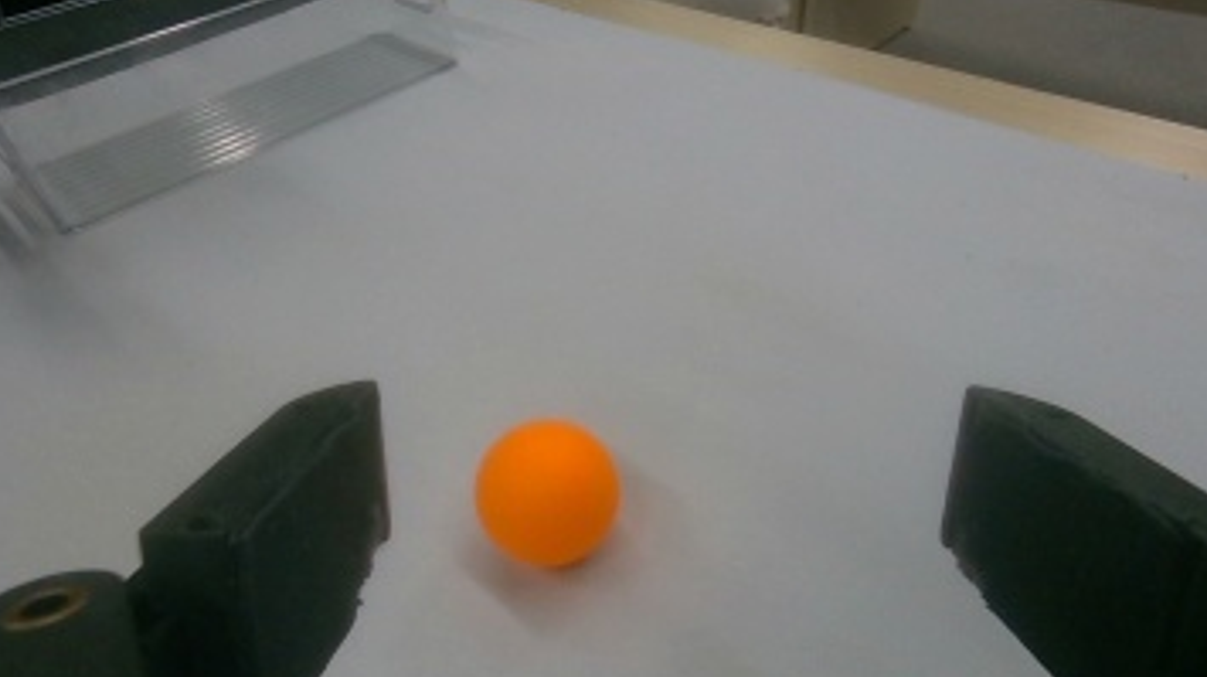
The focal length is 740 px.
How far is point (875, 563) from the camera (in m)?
0.207
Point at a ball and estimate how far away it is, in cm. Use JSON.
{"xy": [549, 491], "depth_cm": 19.1}
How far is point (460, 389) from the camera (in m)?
0.270
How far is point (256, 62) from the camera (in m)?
0.398
